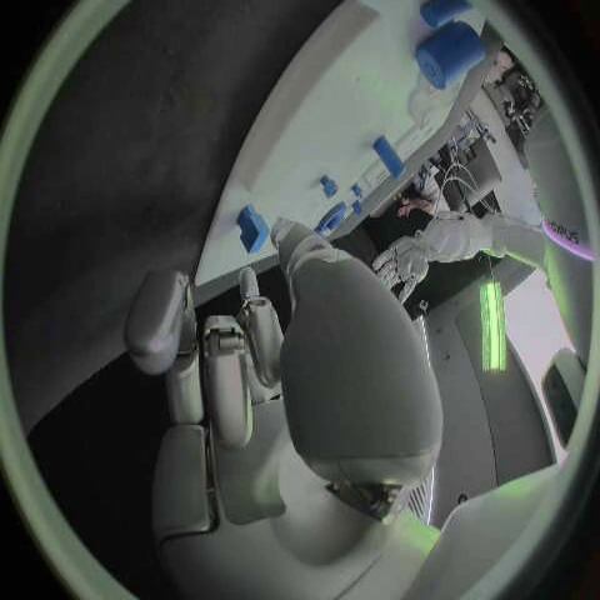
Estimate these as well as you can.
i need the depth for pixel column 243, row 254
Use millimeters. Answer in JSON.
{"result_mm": 186}
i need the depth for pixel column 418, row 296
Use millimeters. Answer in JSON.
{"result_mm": 2577}
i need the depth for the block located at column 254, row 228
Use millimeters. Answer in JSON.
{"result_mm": 113}
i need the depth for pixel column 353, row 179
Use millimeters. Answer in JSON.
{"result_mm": 204}
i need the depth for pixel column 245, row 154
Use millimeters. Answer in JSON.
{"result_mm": 78}
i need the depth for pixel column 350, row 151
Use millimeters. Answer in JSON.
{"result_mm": 119}
